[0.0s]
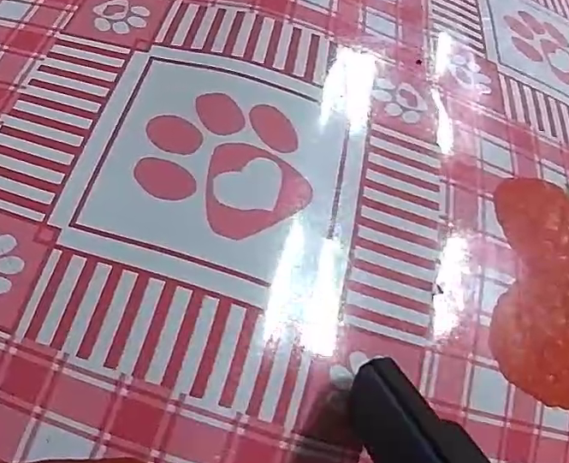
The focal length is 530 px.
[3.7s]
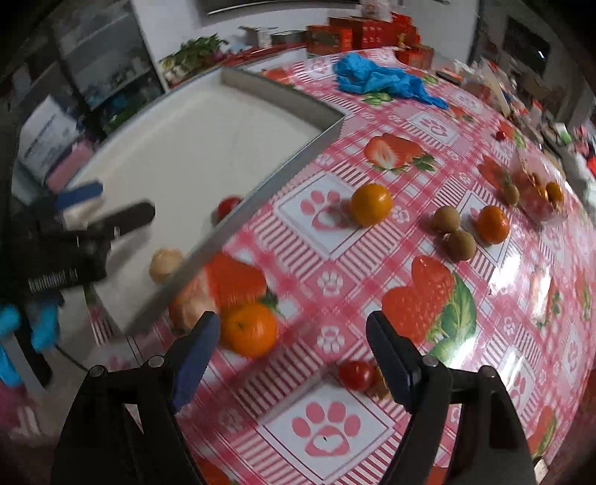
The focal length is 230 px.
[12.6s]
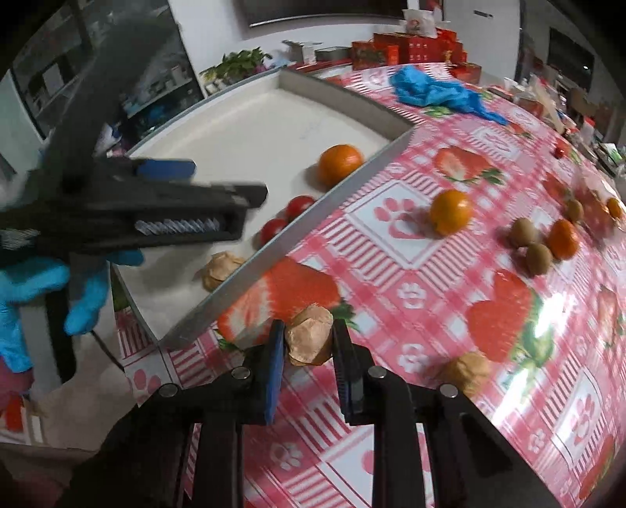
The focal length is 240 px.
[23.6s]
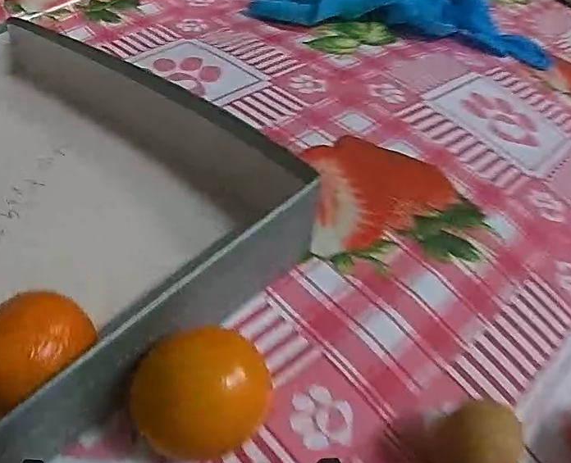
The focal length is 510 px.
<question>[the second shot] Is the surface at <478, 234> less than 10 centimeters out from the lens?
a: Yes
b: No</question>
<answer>b: No</answer>
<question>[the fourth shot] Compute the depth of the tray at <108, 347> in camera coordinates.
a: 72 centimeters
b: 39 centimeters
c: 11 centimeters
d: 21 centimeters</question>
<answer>c: 11 centimeters</answer>
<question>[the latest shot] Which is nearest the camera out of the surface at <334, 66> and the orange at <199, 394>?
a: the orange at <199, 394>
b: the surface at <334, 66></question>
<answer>a: the orange at <199, 394></answer>
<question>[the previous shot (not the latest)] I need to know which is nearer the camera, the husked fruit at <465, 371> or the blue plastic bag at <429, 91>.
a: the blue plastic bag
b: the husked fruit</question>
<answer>b: the husked fruit</answer>
